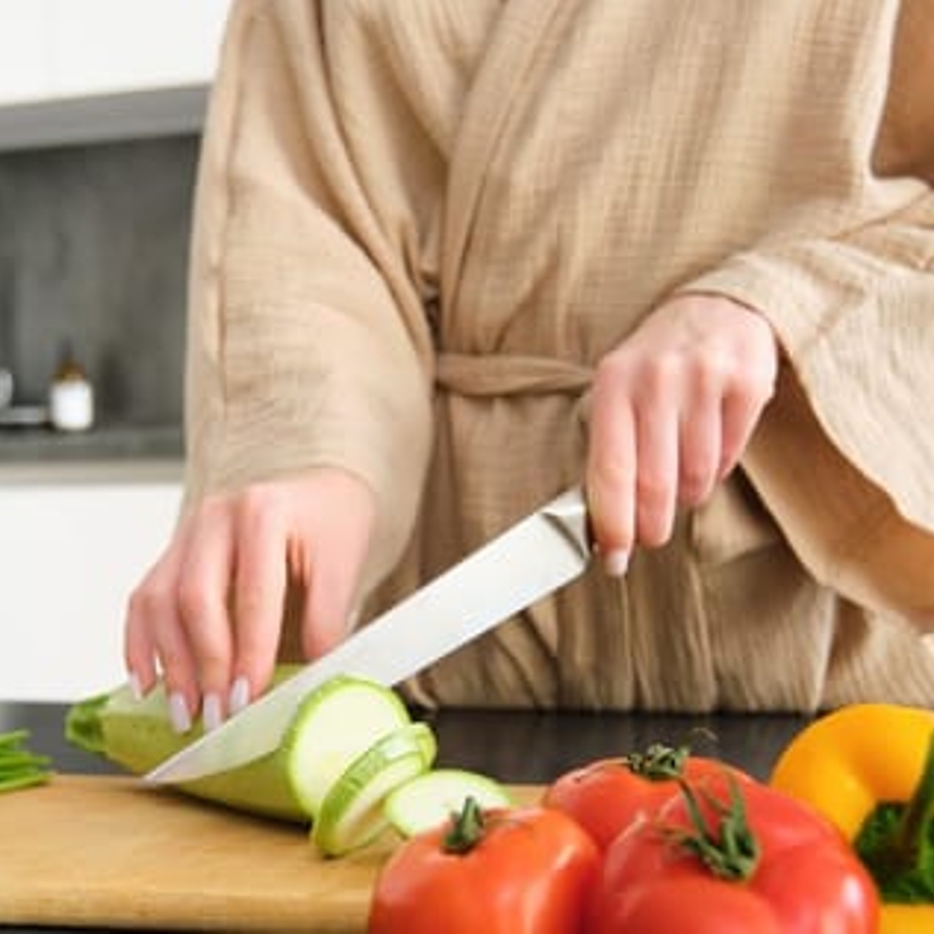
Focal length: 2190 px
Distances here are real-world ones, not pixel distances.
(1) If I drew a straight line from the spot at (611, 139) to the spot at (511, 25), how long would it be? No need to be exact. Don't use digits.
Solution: Seven centimetres.
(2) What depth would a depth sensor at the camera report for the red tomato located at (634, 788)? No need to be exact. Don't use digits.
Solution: Sixty-eight centimetres.
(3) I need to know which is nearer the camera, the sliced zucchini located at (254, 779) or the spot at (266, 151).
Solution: The sliced zucchini located at (254, 779).
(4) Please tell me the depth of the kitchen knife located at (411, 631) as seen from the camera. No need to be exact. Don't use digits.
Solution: Eighty-two centimetres.
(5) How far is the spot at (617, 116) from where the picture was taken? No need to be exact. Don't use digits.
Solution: Ninety-six centimetres.
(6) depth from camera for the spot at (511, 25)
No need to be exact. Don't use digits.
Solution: Ninety-eight centimetres.
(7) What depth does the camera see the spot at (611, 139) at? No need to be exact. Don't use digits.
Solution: Ninety-six centimetres.
